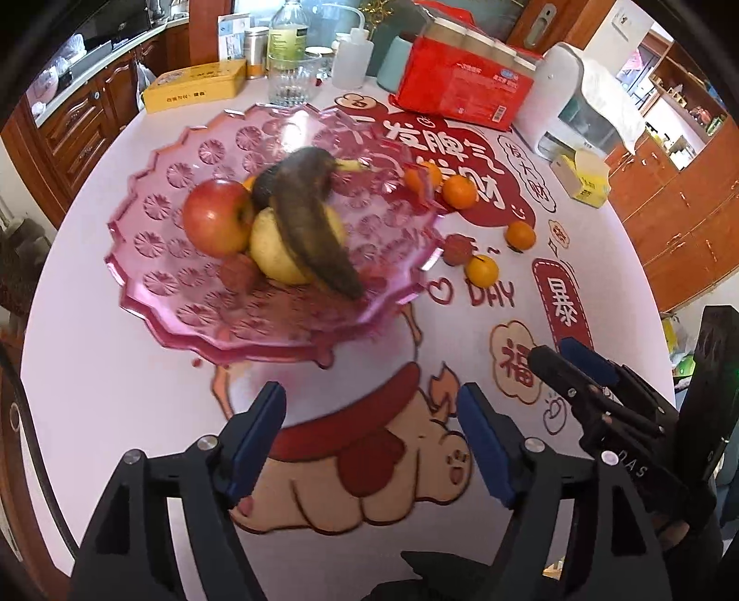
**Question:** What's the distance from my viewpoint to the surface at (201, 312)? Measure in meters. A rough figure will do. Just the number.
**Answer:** 0.17

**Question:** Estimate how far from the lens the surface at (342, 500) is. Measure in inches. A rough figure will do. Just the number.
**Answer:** 7

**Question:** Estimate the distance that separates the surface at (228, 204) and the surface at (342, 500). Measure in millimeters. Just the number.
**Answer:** 239

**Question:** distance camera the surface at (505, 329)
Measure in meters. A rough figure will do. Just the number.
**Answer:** 0.28

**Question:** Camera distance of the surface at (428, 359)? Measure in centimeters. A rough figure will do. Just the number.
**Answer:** 24

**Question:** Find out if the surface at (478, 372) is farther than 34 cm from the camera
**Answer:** nope

